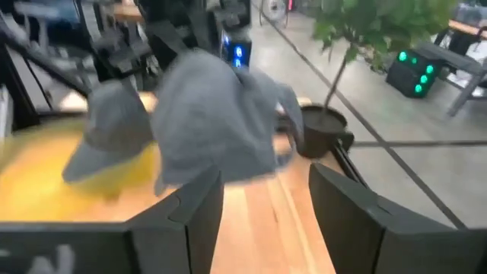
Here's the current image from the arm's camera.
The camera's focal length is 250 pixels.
Counting everything to the gripper's left as seen by the camera, is the brim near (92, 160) one of the things counted? Answer: yes
Which way should the brim slide to reach the nearer side edge of the photo, left or right? Answer: left
